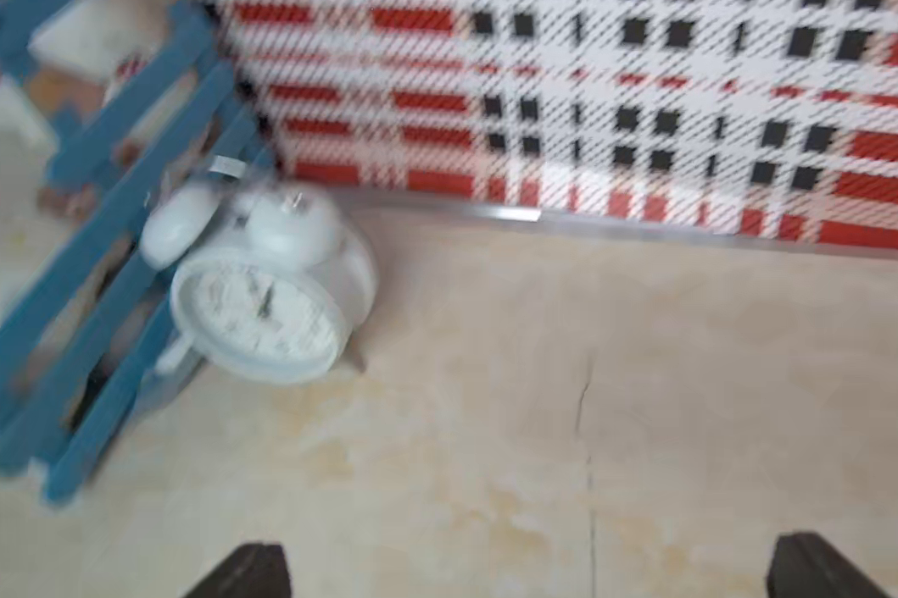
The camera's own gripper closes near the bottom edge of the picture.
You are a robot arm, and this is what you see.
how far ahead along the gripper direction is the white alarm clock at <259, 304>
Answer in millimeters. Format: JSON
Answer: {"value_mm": 235}
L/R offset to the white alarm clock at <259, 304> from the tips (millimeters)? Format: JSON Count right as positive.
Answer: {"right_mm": -161}
